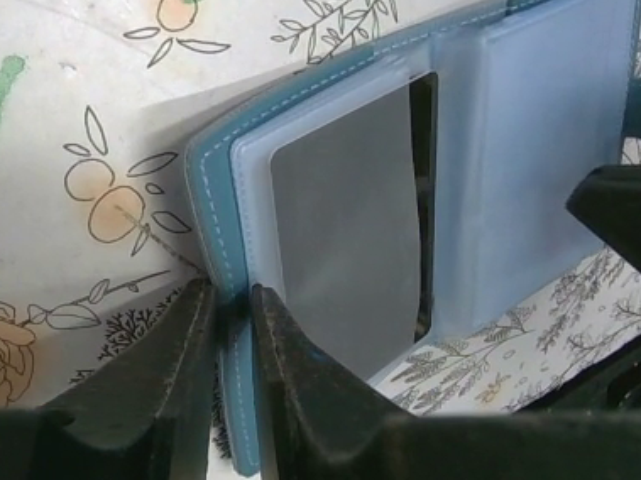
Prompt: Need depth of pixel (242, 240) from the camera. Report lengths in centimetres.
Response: 14.0 cm

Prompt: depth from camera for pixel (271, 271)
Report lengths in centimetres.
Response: 14.9 cm

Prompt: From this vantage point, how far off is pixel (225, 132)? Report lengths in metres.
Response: 0.129 m

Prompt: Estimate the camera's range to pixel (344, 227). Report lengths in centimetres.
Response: 16.1 cm

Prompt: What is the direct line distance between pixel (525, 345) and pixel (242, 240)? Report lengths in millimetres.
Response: 164 mm

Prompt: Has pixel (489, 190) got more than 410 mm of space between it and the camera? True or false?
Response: false

